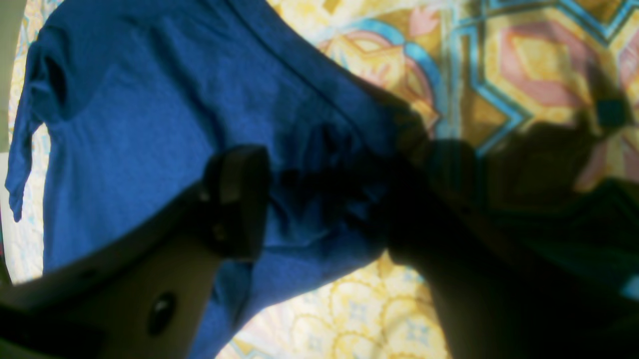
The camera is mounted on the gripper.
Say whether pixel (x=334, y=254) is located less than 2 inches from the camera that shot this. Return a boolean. False
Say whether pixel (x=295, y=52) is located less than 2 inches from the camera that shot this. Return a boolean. False
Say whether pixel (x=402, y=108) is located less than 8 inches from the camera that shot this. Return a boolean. True
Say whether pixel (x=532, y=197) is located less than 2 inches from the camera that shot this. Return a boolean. False
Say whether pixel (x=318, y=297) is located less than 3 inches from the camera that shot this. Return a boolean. False
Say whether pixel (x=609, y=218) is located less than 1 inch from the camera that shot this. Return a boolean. False
